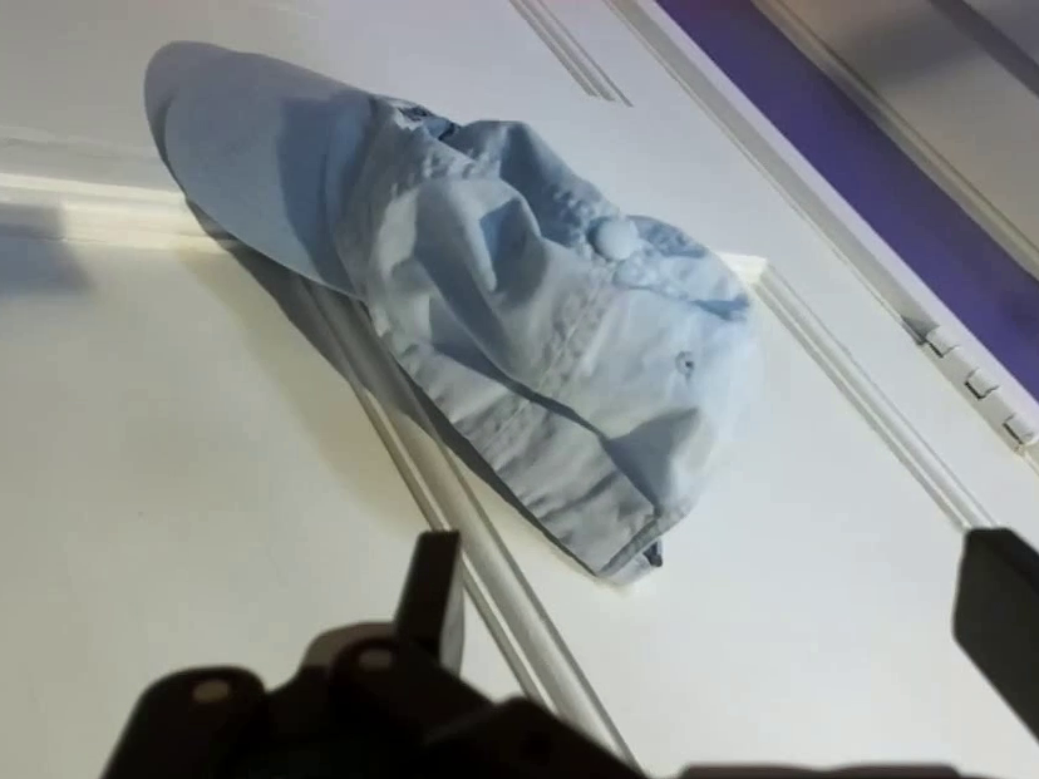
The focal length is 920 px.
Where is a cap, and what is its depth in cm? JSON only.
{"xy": [531, 315], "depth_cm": 28.7}
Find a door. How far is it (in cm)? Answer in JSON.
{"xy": [42, 526], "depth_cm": 25.3}
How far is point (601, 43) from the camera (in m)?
0.79
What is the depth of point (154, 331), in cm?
32.0
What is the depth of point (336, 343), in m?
0.36
